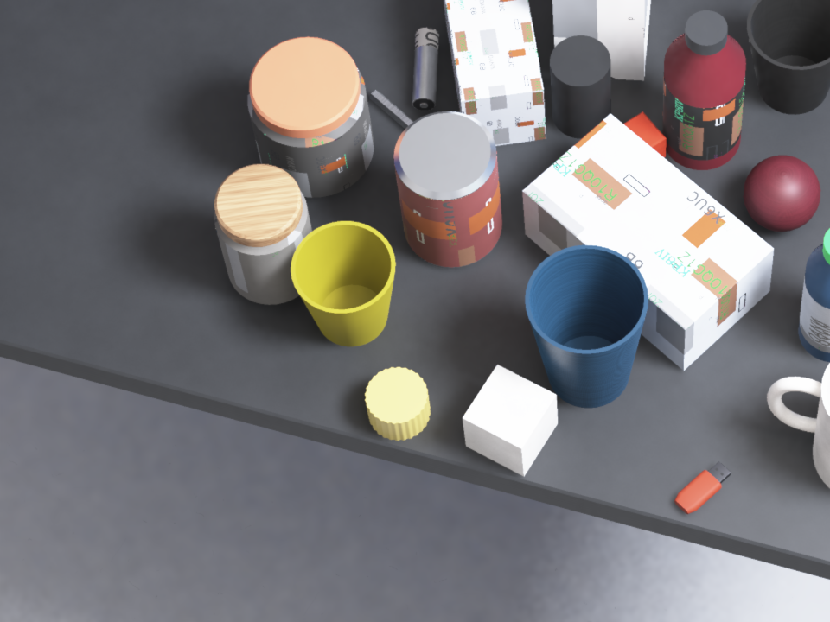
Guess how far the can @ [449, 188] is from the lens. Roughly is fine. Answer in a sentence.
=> I'd estimate 2.0 m.
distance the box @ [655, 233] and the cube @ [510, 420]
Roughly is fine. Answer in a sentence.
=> The distance is about 0.2 m.
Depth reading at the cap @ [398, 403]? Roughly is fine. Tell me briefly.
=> Estimated at 2.0 m.
